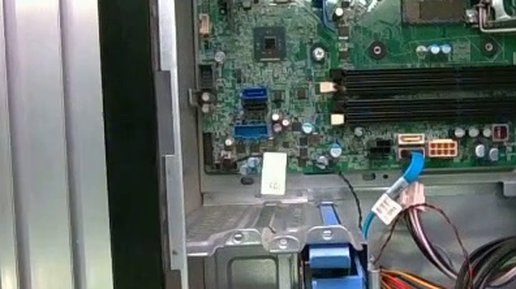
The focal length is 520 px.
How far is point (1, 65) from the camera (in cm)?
35.9
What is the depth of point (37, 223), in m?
0.366
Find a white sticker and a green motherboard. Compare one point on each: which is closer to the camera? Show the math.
White sticker: pixel (274, 163), depth ≈ 29.0 cm
Green motherboard: pixel (343, 59), depth ≈ 34.1 cm
Depths: 29.0 < 34.1
Answer: white sticker
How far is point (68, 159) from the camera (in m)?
0.364
